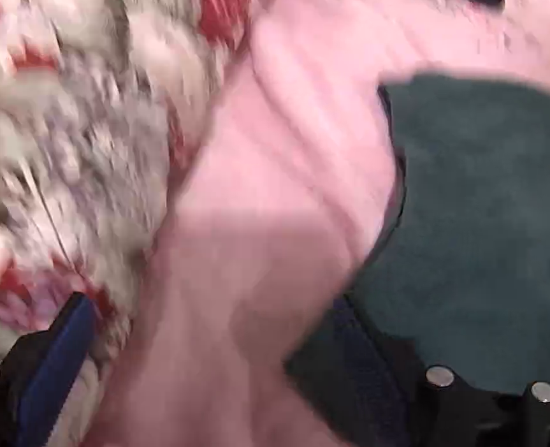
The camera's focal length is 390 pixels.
Taking the spot at (104, 307) as the closer one, how much farther is the spot at (513, 160)? Answer in mm. Tell me briefly.
93 millimeters.

Taking the spot at (200, 325) as the closer one, how much farther is the spot at (292, 54)? Answer in mm. Tell me briefly.
91 millimeters.

Taking the spot at (39, 389) as the closer one, how much farther is the spot at (392, 161)? Answer in mm. Tell me briefly.
170 millimeters.

Find the distance between the spot at (186, 30) and the camera. Answer in mm. Tell me briefly.
177 millimeters.

Now find how far the spot at (513, 160) is from the spot at (392, 161). Answer in mm. Tell me briefly.
approx 91 millimeters

